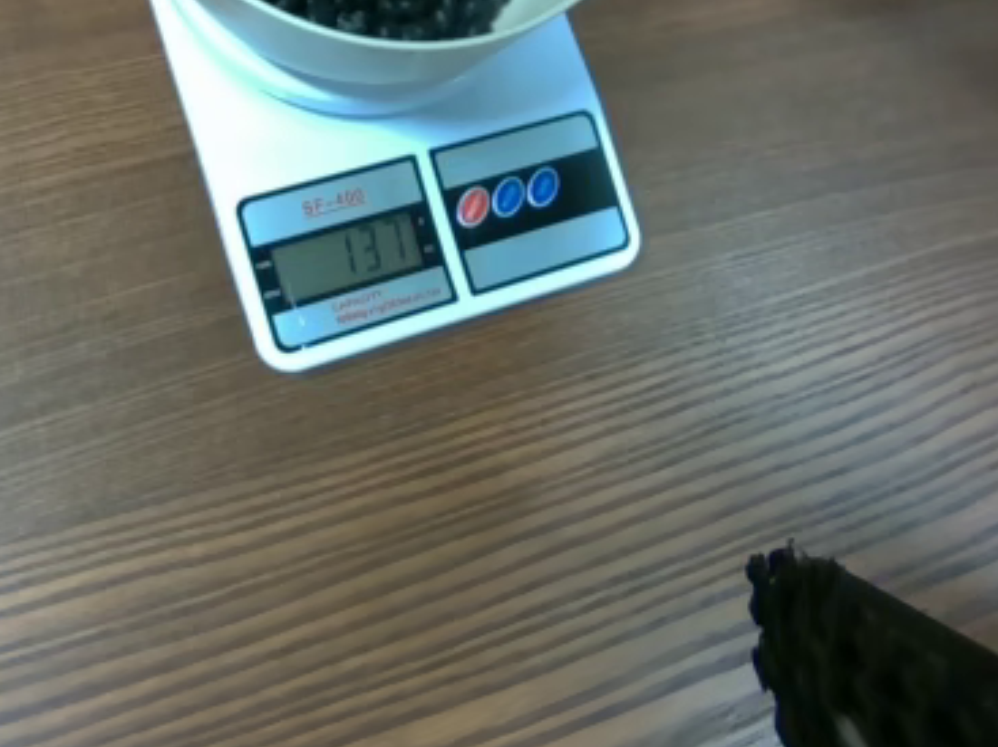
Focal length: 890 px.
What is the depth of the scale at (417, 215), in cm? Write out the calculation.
Physical size: about 14.9 cm
Edges: (199, 159), (574, 44)
Apparent size = sqrt((574 - 199)^2 + (159 - 44)^2) = 392 px
Distance from the camera = focal length * physical size / apparent size = 890 * 14.9 / 392 = 33.8 cm
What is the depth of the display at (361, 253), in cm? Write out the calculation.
Physical size: about 5.0 cm
Edges: (281, 278), (413, 238)
Apparent size = sqrt((413 - 281)^2 + (278 - 238)^2) = 138 px
Distance from the camera = focal length * physical size / apparent size = 890 * 5.0 / 138 = 32.2 cm
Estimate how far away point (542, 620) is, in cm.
31.8
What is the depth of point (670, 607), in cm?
32.8
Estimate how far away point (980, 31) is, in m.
0.410
